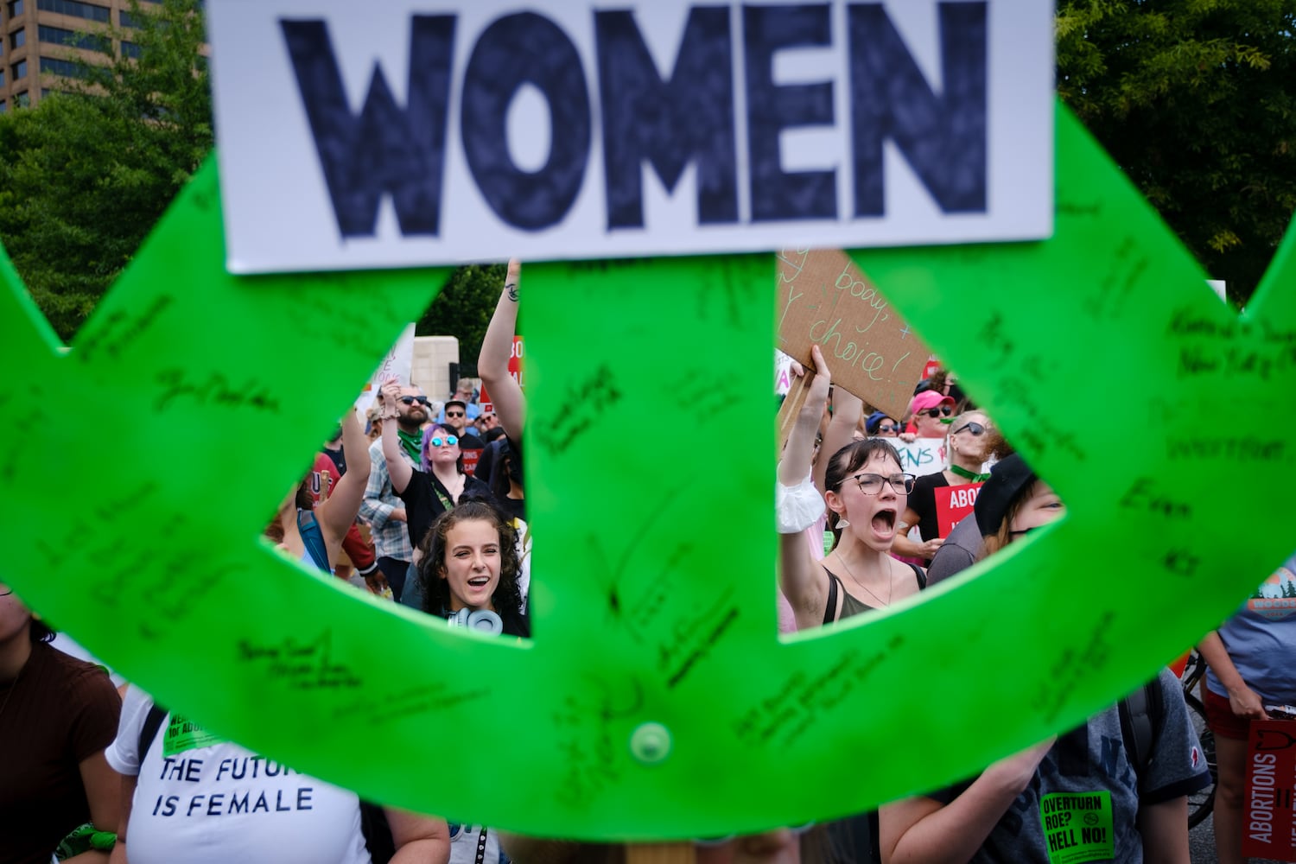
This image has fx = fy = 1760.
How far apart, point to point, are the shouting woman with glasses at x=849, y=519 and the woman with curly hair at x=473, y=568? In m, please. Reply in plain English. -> Around 0.88 m.
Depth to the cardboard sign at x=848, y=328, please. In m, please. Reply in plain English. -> Around 3.51 m.
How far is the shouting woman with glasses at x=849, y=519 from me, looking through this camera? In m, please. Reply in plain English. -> The depth is 4.08 m.
